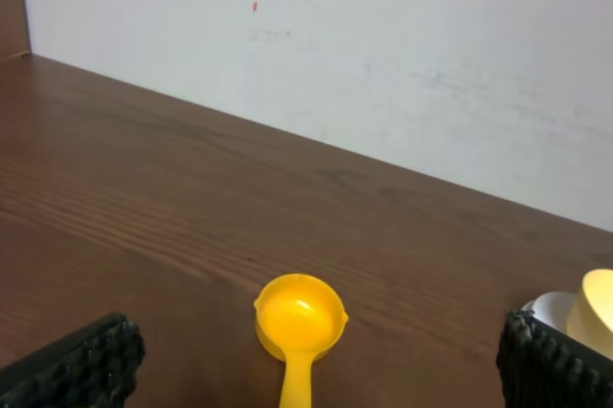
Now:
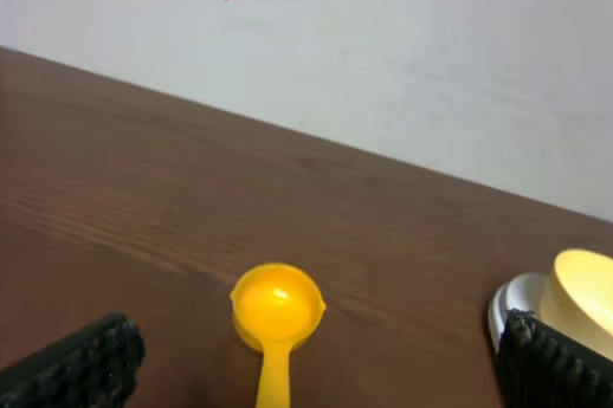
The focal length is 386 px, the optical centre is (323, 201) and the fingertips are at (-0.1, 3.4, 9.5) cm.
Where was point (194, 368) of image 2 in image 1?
[217, 374]
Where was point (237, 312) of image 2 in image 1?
[260, 321]
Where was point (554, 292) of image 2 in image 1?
[582, 312]
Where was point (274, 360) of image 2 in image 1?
[296, 370]
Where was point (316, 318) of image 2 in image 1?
[338, 330]
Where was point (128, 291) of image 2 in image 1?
[154, 295]
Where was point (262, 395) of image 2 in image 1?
[284, 405]
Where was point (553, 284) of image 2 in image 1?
[581, 304]
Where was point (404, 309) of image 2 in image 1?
[424, 323]
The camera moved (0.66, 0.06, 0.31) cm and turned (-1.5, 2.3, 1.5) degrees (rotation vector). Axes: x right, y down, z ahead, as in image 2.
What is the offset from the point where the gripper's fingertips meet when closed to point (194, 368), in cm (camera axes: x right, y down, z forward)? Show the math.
Same point in image 1: (217, 374)
Lens distortion: small
Without the rotation = (217, 374) rotated by (1.5, -2.3, -1.5) degrees = (206, 367)
Shift in x = 206 − 194 = 12 px
Pixels from centre = 206 − 323 = -117 px
Depth = (focal length × move right − pixels from centre × move ahead) / shift = (386 × 0.66 − (-117) × 0.31) / 12 = (254.76 − (-36.27)) / 12 = 291.03 / 12 = 24.3 cm
Right of the camera = (x − centre x) × depth / focal length = (194 − 323) × 24.3 / 386 = -8.1 cm
Down from the camera = (y − centre y) × depth / focal length = (368 − 201) × 24.3 / 386 = 10.5 cm
From the fingertips = (right, down, depth) − fingertips = (-8.1, 10.5, 24.3) − (-0.1, 3.4, 9.5) = (-8.0, 7.1, 14.8) cm
If I closed now, would that point be between the fingertips? no
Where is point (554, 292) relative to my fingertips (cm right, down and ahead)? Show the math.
Same point in image 1: (582, 312)
Lens distortion: small
Without the rotation = (582, 312) rotated by (1.5, -2.3, -1.5) degrees = (561, 292)
Shift in x = 561 − 554 = 7 px, too small to triangulate
Estimated depth ≈ 28.8 cm
Right of the camera ≈ 17.4 cm
Down from the camera ≈ 6.9 cm
From the fingertips = (right, down, depth) − fingertips = (17.4, 6.9, 28.8) − (-0.1, 3.4, 9.5) = (17.5, 3.5, 19.3) cm
If I closed now, would that point be between the fingertips? no
